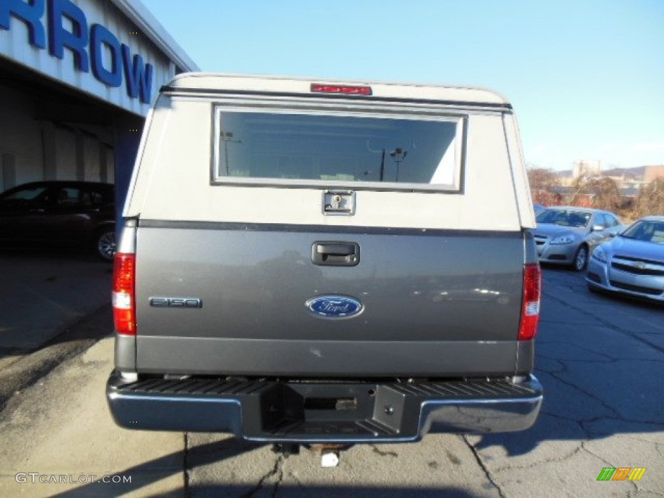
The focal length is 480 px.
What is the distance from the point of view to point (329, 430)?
2.38m

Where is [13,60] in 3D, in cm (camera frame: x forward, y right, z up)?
(546, -362, 214)

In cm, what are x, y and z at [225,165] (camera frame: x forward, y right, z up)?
(254, -56, 44)

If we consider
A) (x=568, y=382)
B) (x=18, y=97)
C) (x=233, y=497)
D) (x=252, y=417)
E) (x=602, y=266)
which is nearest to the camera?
(x=252, y=417)

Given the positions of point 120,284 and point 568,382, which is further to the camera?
point 568,382

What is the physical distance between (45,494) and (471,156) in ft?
9.89

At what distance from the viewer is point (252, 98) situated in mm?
2508

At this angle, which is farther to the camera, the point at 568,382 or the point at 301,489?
the point at 568,382

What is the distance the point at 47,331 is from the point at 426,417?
469 centimetres

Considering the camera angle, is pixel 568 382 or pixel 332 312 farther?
pixel 568 382

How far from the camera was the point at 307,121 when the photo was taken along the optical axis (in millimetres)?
2703

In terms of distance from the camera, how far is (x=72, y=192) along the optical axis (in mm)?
10125

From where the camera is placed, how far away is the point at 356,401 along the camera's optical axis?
8.18 feet

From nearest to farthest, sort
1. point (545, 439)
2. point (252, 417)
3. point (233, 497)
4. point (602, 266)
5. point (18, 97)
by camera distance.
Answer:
point (252, 417) < point (233, 497) < point (545, 439) < point (602, 266) < point (18, 97)

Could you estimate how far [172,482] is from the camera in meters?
2.82

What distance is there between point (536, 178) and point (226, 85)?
130 ft

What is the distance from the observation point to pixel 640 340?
19.7ft

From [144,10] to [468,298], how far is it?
8932mm

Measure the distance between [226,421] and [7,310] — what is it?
509 cm

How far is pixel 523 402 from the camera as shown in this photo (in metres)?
2.44

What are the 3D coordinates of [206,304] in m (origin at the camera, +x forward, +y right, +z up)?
(2.34, -0.61, -0.27)

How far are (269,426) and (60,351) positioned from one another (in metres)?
3.42

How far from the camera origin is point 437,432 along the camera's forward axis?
2.44 meters
